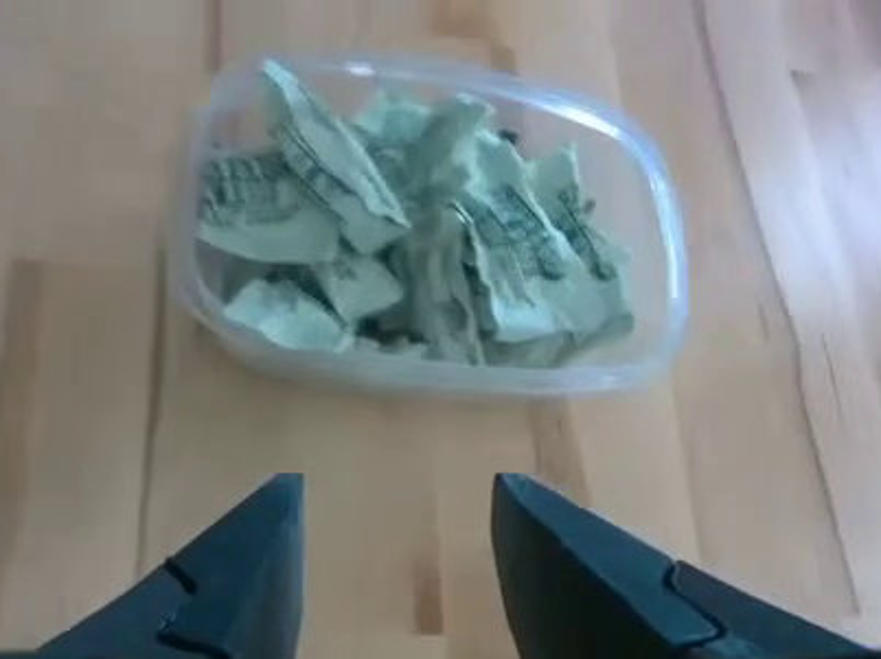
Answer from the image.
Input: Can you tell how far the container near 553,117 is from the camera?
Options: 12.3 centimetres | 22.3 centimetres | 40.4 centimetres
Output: 22.3 centimetres
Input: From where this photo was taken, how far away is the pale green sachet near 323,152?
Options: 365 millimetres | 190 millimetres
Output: 190 millimetres
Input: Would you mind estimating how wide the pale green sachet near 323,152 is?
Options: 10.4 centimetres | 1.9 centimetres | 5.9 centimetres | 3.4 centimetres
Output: 1.9 centimetres
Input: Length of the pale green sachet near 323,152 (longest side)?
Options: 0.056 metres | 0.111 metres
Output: 0.056 metres
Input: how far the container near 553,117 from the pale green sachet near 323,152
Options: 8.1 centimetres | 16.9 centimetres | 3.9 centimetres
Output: 8.1 centimetres
